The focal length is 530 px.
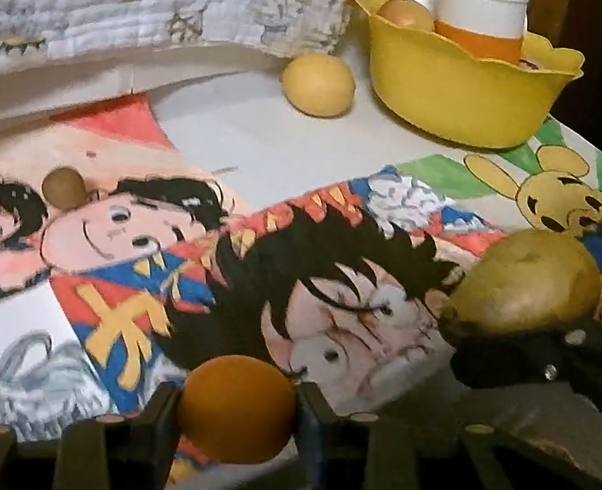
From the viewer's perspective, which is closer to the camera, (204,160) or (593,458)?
(593,458)

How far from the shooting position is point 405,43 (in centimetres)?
39.3

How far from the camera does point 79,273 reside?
0.25 metres

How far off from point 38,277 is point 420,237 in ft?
0.76

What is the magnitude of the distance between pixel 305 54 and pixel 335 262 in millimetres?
227

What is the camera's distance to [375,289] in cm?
28.9

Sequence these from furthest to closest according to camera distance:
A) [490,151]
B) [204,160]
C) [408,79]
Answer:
[490,151]
[408,79]
[204,160]

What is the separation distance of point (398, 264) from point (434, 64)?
6.93 inches

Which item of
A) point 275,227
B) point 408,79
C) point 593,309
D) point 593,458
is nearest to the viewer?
point 593,309

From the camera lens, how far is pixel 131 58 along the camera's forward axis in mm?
350

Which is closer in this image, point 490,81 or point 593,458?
point 593,458

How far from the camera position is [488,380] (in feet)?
0.56

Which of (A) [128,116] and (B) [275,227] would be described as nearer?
(B) [275,227]

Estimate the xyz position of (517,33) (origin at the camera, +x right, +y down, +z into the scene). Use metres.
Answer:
(0.189, -0.179, 0.400)

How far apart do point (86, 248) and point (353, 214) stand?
16.6 centimetres

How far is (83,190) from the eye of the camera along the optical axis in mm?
306

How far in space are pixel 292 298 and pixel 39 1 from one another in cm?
23.5

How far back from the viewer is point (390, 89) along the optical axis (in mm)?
442

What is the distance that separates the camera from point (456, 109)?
409mm

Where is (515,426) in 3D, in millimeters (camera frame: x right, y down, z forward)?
(104, 84, 227)

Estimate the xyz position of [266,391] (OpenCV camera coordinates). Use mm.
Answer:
(-9, 41, 144)

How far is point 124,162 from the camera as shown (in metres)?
0.35

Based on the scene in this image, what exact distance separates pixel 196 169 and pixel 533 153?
32.0 cm
